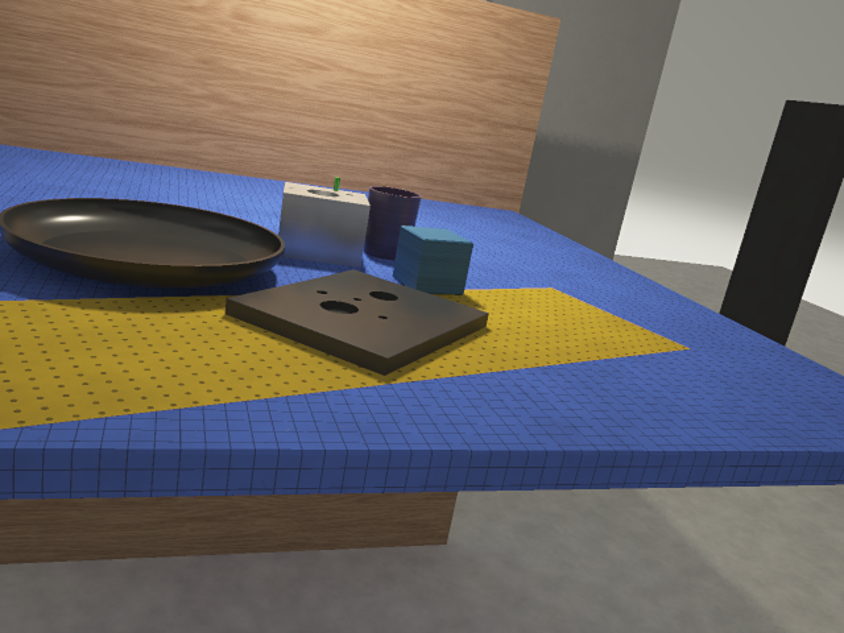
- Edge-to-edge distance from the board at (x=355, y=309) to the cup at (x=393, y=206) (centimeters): 13.2 cm
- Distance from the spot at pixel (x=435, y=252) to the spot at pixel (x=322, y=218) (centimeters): 14.2 cm
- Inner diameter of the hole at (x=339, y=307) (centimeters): 3.4 cm
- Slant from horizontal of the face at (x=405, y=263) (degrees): 90°
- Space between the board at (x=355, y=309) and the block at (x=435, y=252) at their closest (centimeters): 2.9 cm
